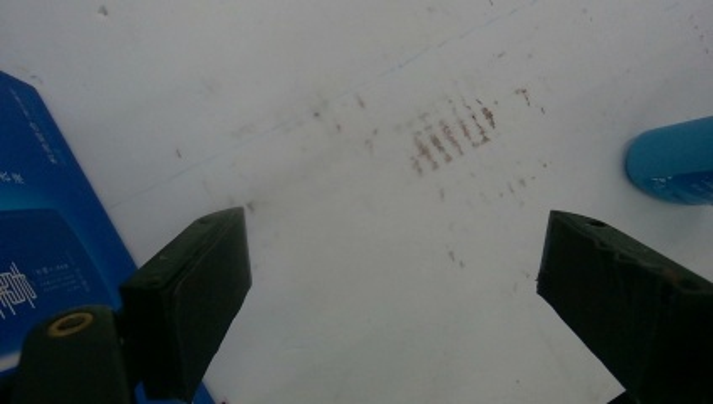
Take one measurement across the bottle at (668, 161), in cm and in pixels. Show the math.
Physical size ≈ 5.5 cm
Edge pixels: (668, 127), (668, 201)
Apparent size = 201 - 127 = 74 px
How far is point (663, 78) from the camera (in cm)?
28.9
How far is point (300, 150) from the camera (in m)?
0.248
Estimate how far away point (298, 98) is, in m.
0.248
